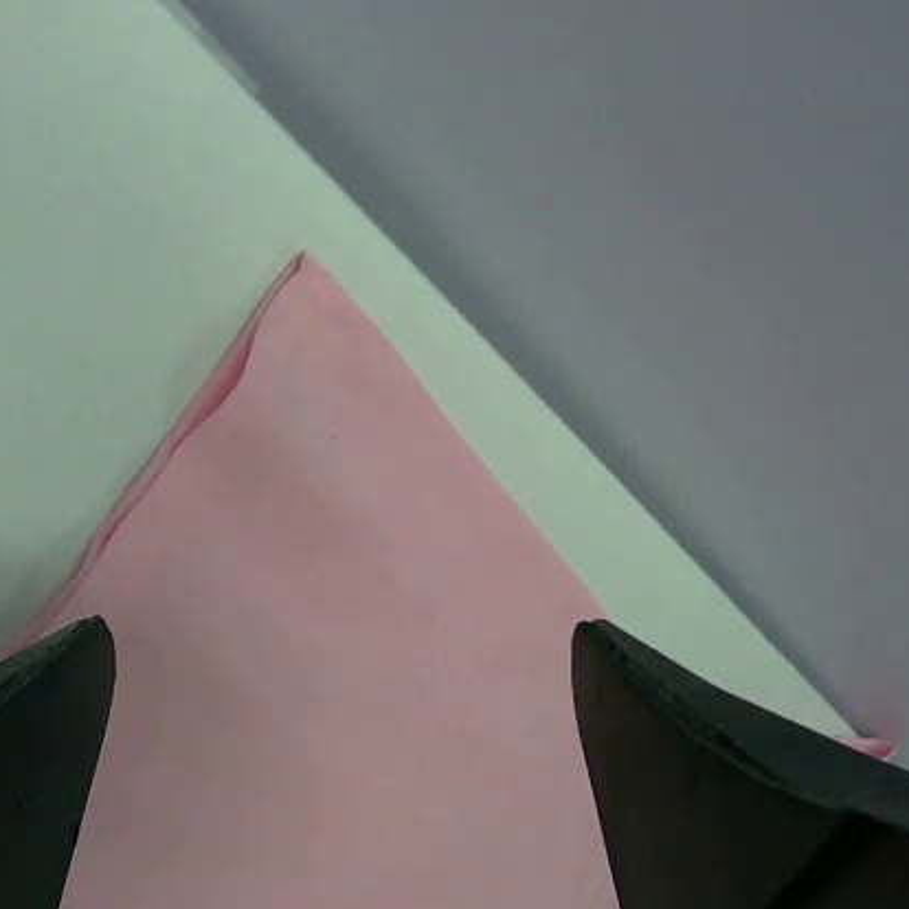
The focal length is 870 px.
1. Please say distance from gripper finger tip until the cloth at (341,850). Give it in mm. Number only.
164
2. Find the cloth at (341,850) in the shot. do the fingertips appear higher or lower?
higher
